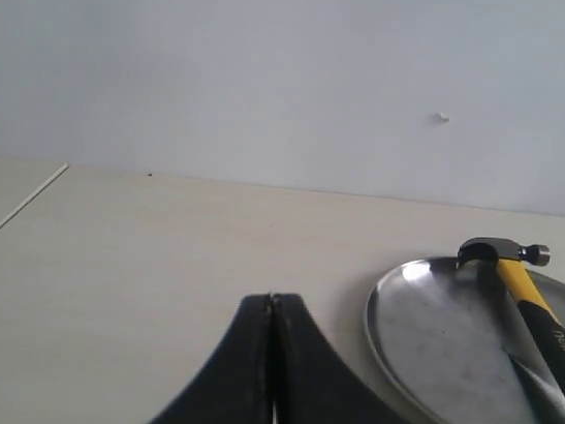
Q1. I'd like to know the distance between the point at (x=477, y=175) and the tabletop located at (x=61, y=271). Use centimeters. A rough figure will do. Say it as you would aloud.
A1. fifty-four centimetres

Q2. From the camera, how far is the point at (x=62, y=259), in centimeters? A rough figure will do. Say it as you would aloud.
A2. fifty-five centimetres

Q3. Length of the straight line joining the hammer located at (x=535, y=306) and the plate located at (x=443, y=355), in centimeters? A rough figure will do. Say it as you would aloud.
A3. ten centimetres

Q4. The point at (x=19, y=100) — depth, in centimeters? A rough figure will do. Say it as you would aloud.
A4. seventy-one centimetres

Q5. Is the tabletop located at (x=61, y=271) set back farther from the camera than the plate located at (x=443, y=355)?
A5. yes

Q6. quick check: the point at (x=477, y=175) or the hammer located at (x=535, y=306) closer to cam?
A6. the hammer located at (x=535, y=306)

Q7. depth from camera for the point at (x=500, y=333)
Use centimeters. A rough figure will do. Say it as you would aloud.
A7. forty-nine centimetres

